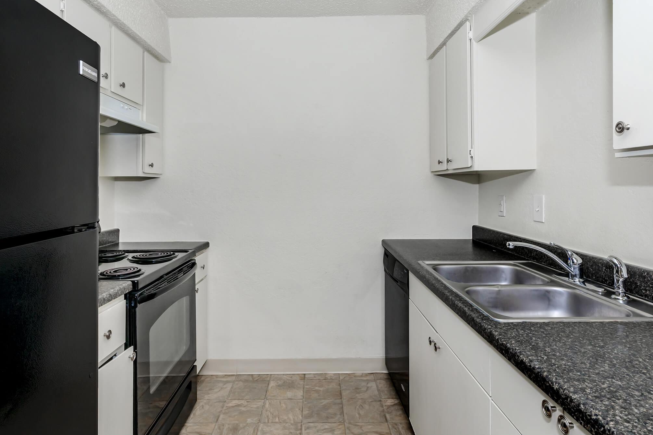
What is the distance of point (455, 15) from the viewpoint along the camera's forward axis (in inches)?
83.4

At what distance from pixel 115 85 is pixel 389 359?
2198mm

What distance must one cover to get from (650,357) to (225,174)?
238 centimetres

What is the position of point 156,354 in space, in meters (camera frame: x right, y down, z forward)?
(-0.73, 0.59, 1.69)

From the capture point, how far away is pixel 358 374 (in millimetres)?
2679

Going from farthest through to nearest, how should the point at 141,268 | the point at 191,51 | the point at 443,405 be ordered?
the point at 191,51, the point at 141,268, the point at 443,405

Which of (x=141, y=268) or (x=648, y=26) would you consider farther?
(x=141, y=268)

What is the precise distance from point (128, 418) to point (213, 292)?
4.22ft

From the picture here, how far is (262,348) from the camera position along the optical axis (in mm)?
2704

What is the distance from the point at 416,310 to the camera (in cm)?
179

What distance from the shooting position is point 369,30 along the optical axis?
2.68 m

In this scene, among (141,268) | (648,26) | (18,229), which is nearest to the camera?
(18,229)

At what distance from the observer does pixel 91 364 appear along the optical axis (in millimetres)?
876

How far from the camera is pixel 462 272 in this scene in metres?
1.87

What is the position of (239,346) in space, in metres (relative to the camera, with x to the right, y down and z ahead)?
(-0.60, 0.89, 2.70)

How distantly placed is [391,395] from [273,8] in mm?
2513

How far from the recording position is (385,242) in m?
2.58

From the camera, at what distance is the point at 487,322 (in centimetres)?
102

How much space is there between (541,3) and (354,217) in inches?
59.6

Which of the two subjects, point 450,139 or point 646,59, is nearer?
point 646,59

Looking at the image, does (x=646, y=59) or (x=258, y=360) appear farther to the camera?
(x=258, y=360)

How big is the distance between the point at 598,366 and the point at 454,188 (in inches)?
79.9

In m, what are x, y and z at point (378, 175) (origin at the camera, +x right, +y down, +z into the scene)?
(0.35, -0.28, 2.69)
